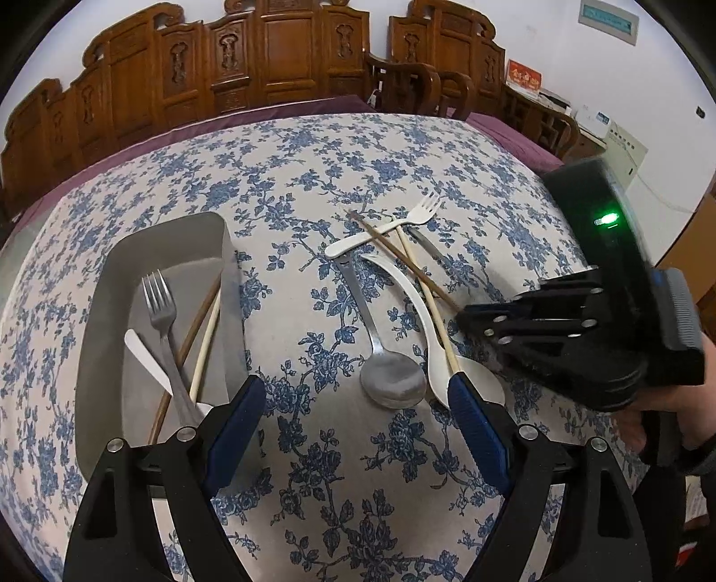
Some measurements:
the point at x=571, y=434 z-depth = 165 mm
estimated depth of the point at x=369, y=382 = 182 mm
the point at x=402, y=96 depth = 700 mm
estimated depth of the point at x=346, y=172 = 342 mm
the point at x=402, y=96 → the point at x=495, y=447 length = 962 mm
the point at x=369, y=382 distance from the point at x=346, y=172 = 283 mm
